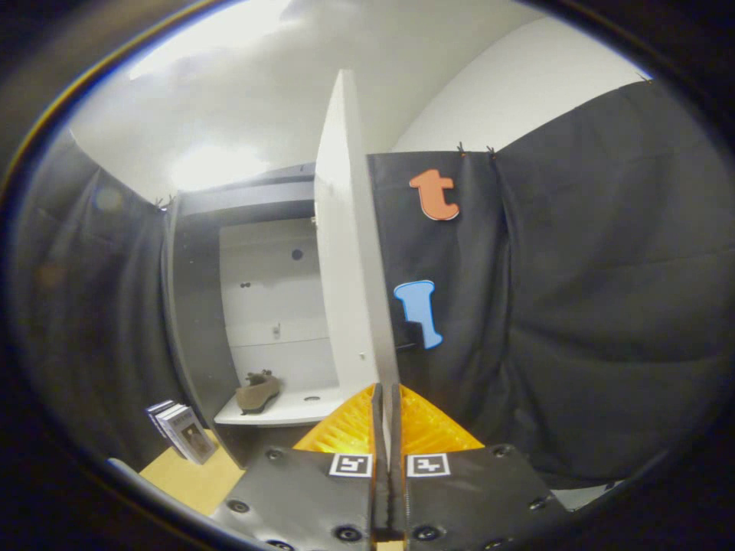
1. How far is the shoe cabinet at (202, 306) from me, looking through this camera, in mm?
Approximately 566 mm.
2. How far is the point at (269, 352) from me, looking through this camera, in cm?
It's 73.0 cm away.
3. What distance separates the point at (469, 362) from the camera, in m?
It's about 0.960 m away.
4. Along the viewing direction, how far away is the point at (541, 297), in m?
It's roughly 0.820 m from the lens.
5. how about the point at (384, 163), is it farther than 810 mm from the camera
Yes.
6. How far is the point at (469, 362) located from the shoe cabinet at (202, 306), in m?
Close to 1.026 m.
